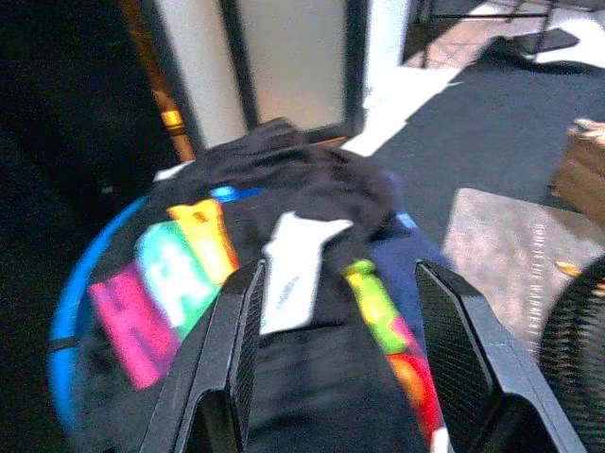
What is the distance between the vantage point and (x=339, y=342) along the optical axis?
0.217m

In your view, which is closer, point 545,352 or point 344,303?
point 344,303

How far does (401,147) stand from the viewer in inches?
45.43

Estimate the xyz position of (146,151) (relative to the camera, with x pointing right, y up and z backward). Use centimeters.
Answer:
(-17.3, 8.2, -42.3)

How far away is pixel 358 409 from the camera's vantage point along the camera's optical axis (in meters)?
0.193

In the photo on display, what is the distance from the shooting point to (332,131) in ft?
3.878

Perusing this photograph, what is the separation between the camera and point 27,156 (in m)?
0.329

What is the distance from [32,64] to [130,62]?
8.5 centimetres

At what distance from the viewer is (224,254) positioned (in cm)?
25.8

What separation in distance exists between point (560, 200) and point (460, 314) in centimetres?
109.0

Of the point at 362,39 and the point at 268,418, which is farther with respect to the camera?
the point at 362,39

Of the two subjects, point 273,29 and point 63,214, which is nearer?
point 63,214

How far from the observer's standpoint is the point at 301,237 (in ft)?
0.823

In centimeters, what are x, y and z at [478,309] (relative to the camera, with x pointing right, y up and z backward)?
(3.8, -1.8, -8.2)

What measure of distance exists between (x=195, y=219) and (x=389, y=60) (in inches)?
40.93

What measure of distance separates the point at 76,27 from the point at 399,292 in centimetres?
33.7

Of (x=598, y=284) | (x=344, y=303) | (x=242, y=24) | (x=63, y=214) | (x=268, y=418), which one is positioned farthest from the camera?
(x=242, y=24)

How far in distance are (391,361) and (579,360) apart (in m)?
0.242

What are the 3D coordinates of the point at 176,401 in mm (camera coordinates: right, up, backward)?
(-22, -30, -66)

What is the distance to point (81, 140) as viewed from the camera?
0.361 metres

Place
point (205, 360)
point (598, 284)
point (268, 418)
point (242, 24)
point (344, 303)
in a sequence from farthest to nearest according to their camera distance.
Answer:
point (242, 24) → point (598, 284) → point (344, 303) → point (268, 418) → point (205, 360)

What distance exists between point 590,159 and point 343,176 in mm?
808

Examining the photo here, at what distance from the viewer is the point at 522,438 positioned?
0.220ft
